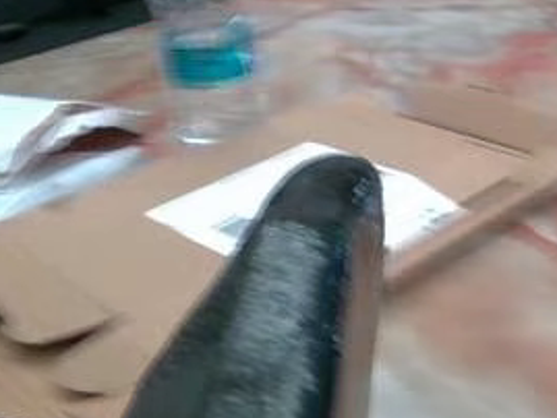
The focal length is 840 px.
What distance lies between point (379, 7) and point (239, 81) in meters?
0.37

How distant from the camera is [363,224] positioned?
0.08 metres

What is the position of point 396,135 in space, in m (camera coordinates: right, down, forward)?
(0.063, -0.040, 0.444)

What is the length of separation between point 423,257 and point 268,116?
0.18m

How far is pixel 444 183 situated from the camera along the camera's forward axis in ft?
1.27

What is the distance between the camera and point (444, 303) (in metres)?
0.32

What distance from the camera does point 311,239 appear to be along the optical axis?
7.3 centimetres

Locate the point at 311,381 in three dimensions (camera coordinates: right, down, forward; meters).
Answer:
(0.002, 0.012, 0.060)

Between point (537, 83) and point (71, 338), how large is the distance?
35.8 centimetres

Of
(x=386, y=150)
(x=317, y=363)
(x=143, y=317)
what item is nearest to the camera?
(x=317, y=363)

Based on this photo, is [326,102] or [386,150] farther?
[326,102]

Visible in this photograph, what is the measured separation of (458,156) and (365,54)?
24.0 centimetres

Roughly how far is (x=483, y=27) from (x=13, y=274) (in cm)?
47.4

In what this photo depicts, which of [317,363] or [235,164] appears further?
[235,164]

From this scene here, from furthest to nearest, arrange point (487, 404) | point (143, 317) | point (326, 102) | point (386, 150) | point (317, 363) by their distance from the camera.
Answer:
point (326, 102) → point (386, 150) → point (143, 317) → point (487, 404) → point (317, 363)

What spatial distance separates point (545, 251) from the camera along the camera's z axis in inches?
13.40

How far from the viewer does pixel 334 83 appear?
22.59 inches

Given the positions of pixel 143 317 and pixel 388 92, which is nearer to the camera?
pixel 143 317

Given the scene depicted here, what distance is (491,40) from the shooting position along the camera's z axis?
0.64 meters

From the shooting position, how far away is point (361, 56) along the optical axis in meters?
0.63

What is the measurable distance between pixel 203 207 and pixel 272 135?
0.09 m

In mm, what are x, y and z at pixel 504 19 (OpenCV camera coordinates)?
(194, -164, 705)

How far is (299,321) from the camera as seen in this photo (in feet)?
0.21
